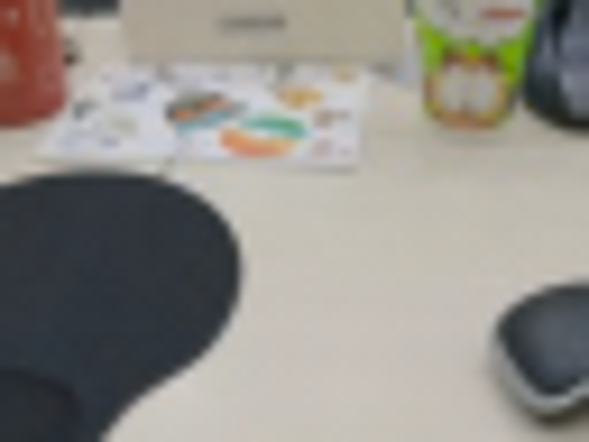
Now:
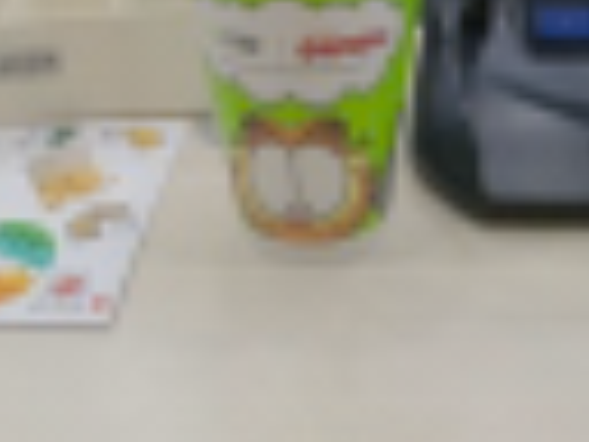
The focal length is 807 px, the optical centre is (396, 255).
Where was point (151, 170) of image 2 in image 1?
[355, 92]
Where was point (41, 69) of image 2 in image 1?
[272, 27]
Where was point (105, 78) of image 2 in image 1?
[318, 36]
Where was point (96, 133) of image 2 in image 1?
[309, 71]
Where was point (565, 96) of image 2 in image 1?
out of view
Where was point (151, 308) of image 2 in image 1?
[378, 160]
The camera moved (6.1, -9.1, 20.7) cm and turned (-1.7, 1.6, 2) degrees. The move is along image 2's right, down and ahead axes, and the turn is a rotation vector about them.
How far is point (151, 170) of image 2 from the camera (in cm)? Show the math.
Match in image 1: (355, 92)
Lens distortion: too large to triangulate
Depth ≈ 34.7 cm
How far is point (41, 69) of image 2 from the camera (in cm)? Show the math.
Match in image 1: (272, 27)
Lens distortion: too large to triangulate
Depth ≈ 36.4 cm
